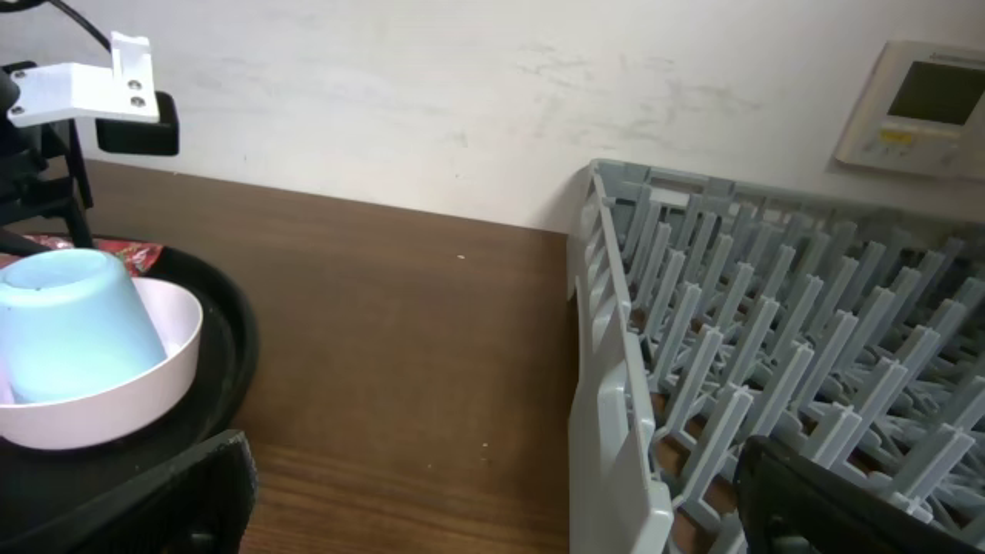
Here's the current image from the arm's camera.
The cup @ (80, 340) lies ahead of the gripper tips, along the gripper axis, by 14.8cm.
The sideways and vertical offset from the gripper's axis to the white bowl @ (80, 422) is 21.7cm to the left and 10.9cm down.
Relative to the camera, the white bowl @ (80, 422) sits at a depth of 26.2cm.
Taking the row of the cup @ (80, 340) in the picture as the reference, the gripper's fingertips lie below it.
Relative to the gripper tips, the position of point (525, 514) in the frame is lower.
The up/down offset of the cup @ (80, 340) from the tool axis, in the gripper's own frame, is 6.8cm down.
